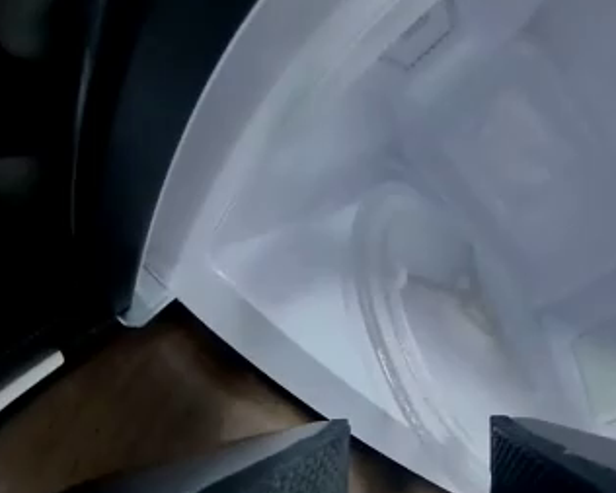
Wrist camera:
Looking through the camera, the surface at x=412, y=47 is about 6.6 in away.
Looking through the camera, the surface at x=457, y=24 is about 6.7 in away.
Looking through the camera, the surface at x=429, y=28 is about 6.0 in away.
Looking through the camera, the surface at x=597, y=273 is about 9.0 in away.
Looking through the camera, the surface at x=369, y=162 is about 9.2 in away.
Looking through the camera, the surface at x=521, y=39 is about 7.4 in away.
